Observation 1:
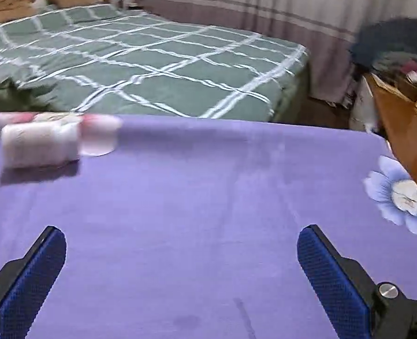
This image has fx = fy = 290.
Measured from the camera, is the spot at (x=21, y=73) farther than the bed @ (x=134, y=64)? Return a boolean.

false

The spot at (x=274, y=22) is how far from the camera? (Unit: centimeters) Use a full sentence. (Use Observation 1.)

The spot at (x=274, y=22) lies at roughly 257.3 centimeters from the camera.

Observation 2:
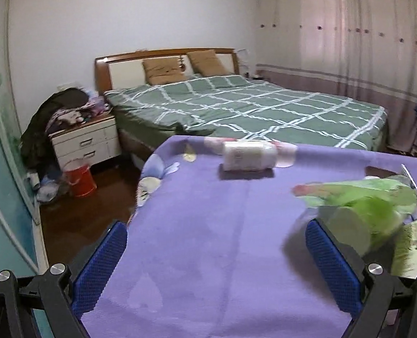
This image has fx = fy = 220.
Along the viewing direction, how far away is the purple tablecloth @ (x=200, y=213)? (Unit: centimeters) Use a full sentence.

In camera coordinates, the purple tablecloth @ (x=200, y=213) has a depth of 26.9 centimeters.

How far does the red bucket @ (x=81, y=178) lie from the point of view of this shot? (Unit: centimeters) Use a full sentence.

The camera is separated from the red bucket @ (x=81, y=178) by 146.6 centimeters.

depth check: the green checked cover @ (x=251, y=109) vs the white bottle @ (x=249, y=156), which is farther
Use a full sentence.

Between the white bottle @ (x=249, y=156) and the green checked cover @ (x=251, y=109), the one that lies farther from the camera is the green checked cover.

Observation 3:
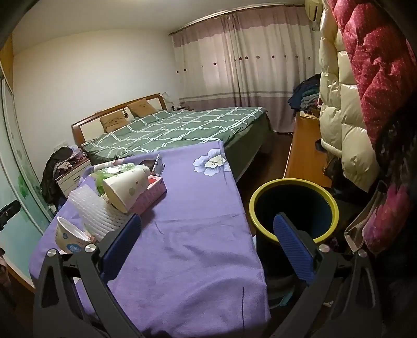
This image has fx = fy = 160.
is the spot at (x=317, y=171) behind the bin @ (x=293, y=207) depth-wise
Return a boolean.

true

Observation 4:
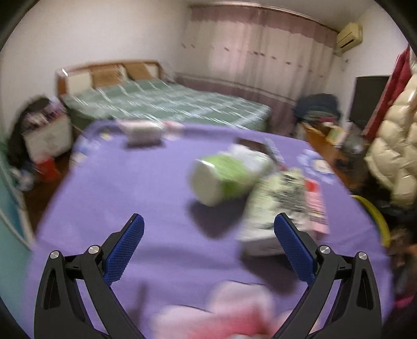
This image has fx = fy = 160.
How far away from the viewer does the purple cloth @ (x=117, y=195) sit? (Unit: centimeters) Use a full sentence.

From the viewpoint of this photo, the purple cloth @ (x=117, y=195) is 20.5 centimeters away.

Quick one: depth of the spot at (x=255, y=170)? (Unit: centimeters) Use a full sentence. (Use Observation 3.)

The camera sees the spot at (x=255, y=170) at a depth of 189.4 centimeters.

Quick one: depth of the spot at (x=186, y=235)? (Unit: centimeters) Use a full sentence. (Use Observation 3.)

In camera coordinates, the spot at (x=186, y=235) has a depth of 26.9 centimeters.

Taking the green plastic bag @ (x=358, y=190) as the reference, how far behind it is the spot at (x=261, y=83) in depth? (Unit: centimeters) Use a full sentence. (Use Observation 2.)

Along the optical axis, the spot at (x=261, y=83) is offset behind the green plastic bag @ (x=358, y=190) by 238.8 centimeters.

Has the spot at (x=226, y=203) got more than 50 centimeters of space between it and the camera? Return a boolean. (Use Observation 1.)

false

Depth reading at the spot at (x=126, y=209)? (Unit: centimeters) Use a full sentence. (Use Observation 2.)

The spot at (x=126, y=209) appears at a camera distance of 144.1 centimeters.

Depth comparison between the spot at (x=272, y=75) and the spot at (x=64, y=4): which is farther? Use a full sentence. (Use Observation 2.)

Of the spot at (x=272, y=75) and the spot at (x=64, y=4), the more remote from the camera is the spot at (x=272, y=75).

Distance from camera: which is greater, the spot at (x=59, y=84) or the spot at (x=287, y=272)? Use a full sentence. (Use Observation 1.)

When the spot at (x=59, y=84) and the spot at (x=287, y=272) are compared by camera distance, the farther is the spot at (x=59, y=84).

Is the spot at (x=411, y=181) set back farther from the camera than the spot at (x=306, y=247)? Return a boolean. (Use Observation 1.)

true

